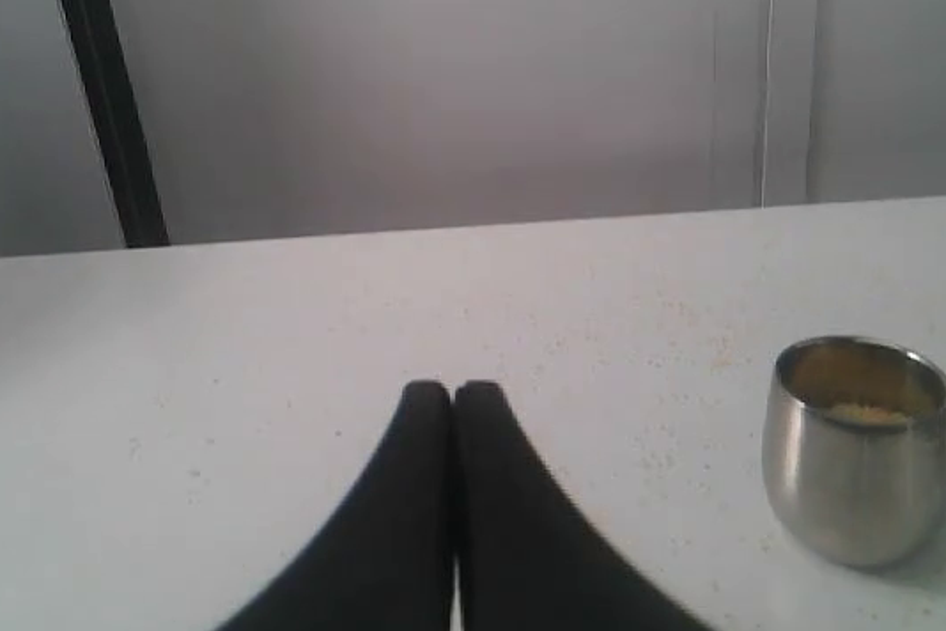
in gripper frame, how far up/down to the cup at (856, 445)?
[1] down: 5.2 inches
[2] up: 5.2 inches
[1] down: 5.2 inches
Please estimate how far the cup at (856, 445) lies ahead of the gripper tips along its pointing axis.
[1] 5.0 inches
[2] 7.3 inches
[2] 7.3 inches
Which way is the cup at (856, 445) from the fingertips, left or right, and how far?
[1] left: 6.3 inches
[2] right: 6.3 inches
[2] right: 6.3 inches
